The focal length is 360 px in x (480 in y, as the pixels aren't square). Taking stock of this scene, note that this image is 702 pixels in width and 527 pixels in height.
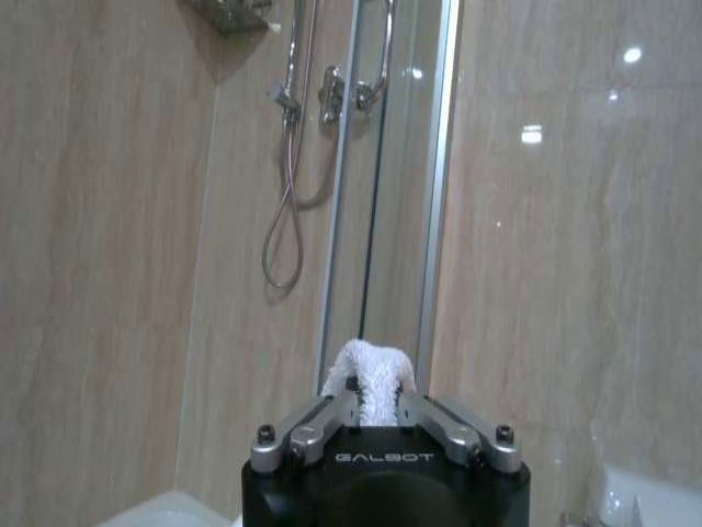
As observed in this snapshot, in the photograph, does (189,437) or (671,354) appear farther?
(189,437)

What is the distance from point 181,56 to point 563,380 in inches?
47.49

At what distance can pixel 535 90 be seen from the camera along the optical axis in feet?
2.604

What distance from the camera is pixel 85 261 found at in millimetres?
886

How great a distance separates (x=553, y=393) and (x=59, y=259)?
3.758 ft

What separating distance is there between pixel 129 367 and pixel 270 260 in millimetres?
463

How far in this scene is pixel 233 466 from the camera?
3.479 ft

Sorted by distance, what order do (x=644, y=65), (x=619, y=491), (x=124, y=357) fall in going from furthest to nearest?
(x=124, y=357) > (x=644, y=65) > (x=619, y=491)

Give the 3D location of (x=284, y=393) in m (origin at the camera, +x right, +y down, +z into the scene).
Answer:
(-0.210, 0.260, 1.008)

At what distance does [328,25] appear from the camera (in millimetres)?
1031

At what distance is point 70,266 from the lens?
857 mm

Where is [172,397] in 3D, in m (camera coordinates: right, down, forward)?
(-0.607, 0.309, 1.153)

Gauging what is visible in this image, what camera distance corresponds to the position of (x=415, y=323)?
87.5 cm

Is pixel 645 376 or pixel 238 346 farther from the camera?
pixel 238 346

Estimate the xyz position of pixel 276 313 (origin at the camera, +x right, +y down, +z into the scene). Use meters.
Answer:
(-0.239, 0.092, 1.041)

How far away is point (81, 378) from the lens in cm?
90.3

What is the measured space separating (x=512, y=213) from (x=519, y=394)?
0.987 feet

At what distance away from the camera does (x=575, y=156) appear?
75.7cm

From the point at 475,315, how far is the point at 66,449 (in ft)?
3.422

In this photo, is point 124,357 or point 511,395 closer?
point 511,395

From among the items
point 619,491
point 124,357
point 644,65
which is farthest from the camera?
point 124,357

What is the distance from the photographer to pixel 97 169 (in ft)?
2.916

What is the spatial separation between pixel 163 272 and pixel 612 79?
3.983 feet
